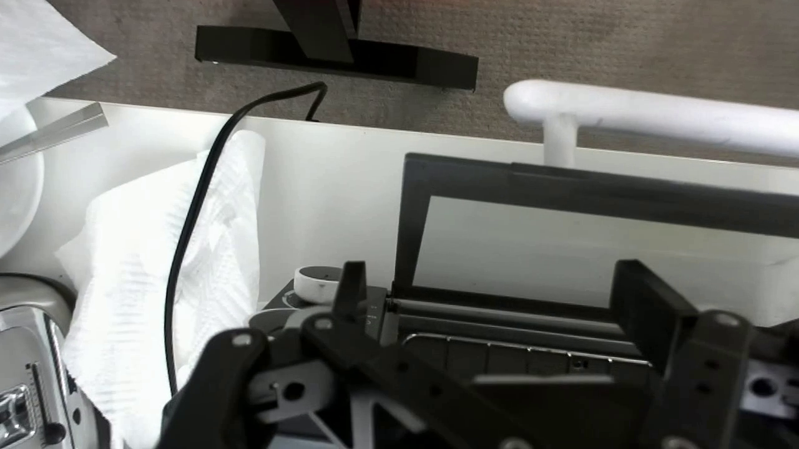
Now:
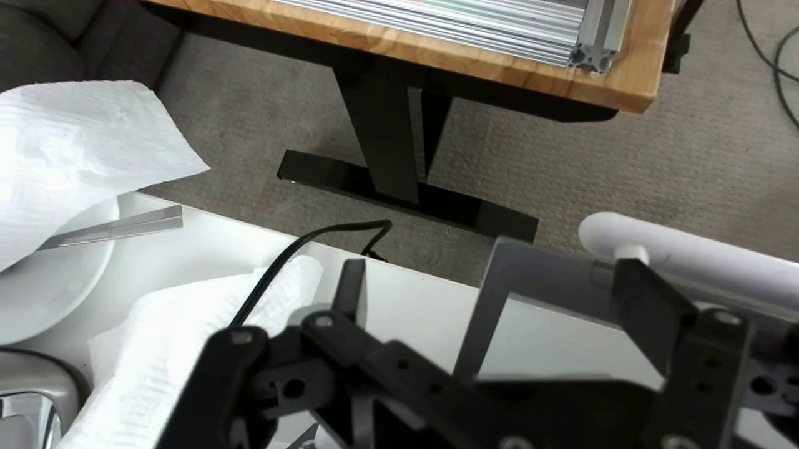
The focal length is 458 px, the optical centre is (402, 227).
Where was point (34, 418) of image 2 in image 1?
[31, 327]
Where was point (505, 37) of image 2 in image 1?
out of view
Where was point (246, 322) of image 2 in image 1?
[204, 205]
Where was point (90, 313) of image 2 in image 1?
[45, 227]
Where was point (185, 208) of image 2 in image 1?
[104, 105]
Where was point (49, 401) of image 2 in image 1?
[39, 311]
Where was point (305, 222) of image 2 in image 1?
[239, 103]
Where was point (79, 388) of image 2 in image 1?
[64, 295]
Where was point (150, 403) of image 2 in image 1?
[137, 294]
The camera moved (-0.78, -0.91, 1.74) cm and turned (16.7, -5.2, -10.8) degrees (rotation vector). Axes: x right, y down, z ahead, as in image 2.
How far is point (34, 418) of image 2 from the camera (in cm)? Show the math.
Match in image 1: (31, 327)
Lens distortion: small
Corrected for the turn = (31, 327) rotated by (-16.7, 5.2, 10.8) degrees = (43, 394)
Parallax in y = 394 − 418 = -24 px
Pixels from centre = 394 − 227 = 167 px
Depth = (focal length × move down − pixels from centre × move ahead) / parallax = (458 × (-0.91) − 167 × 1.74) / (-24) = (-416.78 − 290.58) / (-24) = -707.36 / (-24) = 29.5 cm
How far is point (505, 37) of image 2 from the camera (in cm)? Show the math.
Match in image 1: out of view, so can't triangulate
Estimated depth ≈ 43.7 cm
